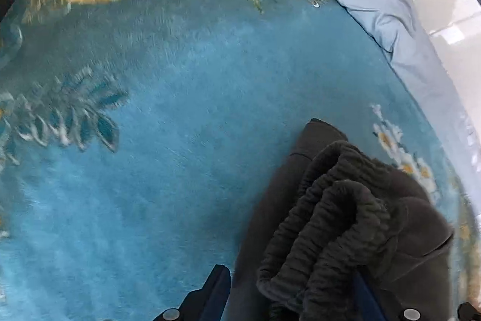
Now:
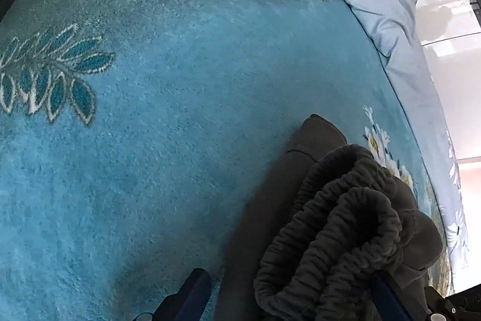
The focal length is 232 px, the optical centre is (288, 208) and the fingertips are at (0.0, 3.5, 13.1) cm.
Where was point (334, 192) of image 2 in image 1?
[321, 186]
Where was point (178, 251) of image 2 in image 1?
[195, 248]
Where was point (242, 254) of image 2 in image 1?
[252, 246]
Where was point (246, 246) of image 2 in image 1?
[255, 239]
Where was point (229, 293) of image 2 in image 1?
[240, 282]
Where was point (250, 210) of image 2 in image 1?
[257, 209]
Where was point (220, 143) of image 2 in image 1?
[227, 154]
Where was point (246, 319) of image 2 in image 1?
[256, 302]
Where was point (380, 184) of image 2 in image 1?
[371, 175]
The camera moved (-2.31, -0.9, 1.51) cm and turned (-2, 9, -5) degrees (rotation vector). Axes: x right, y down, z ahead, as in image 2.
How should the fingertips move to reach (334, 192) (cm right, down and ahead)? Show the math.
Same point in image 1: (321, 186)
Lens distortion: small
Without the rotation = (321, 186) rotated by (2, -9, 5) degrees = (287, 179)
Disparity in x = 287 - 334 = -47 px
Pixels from centre = 287 - 288 = -1 px
Depth = (focal length * move right - pixels from centre * move ahead) / disparity = (232 * (-2.31) - (-1) * 1.51) / (-47) = (-535.92 - (-1.51)) / (-47) = -534.41 / (-47) = 11.4 cm
Right of the camera = (x - centre x) * depth / focal length = (334 - 288) * 11.4 / 232 = 2.3 cm
Down from the camera = (y - centre y) * depth / focal length = (192 - 208) * 11.4 / 232 = -0.8 cm
Offset = (right, down, depth) - fingertips = (2.3, -0.8, 11.4) - (0.0, 3.5, 13.1) = (2.3, -4.3, -1.7) cm
Would closing now pinch that exact spot? no
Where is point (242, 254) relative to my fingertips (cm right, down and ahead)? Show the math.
Same point in image 1: (252, 246)
Lens distortion: small
Without the rotation = (252, 246) rotated by (2, -9, 5) degrees = (211, 234)
Disparity in x = 211 - 242 = -31 px
Pixels from centre = 211 - 288 = -77 px
Depth = (focal length * move right - pixels from centre * move ahead) / disparity = (232 * (-2.31) - (-77) * 1.51) / (-31) = (-535.92 - (-116.27)) / (-31) = -419.65 / (-31) = 13.5 cm
Right of the camera ~ -2.8 cm
Down from the camera ~ 2.8 cm
Offset = (right, down, depth) - fingertips = (-2.8, 2.8, 13.5) - (0.0, 3.5, 13.1) = (-2.8, -0.7, 0.4) cm
Would closing now pinch that exact spot? maybe
